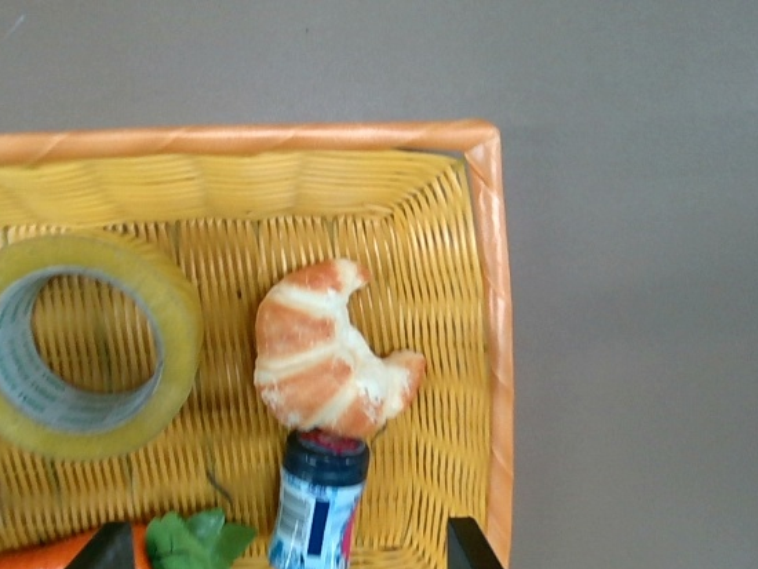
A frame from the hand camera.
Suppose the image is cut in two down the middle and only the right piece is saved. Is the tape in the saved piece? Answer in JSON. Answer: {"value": "no"}
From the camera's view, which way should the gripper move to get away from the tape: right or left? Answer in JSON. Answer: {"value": "right"}
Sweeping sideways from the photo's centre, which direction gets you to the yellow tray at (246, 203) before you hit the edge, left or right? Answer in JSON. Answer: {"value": "left"}
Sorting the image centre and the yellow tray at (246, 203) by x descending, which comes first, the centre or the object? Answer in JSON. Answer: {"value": "the centre"}
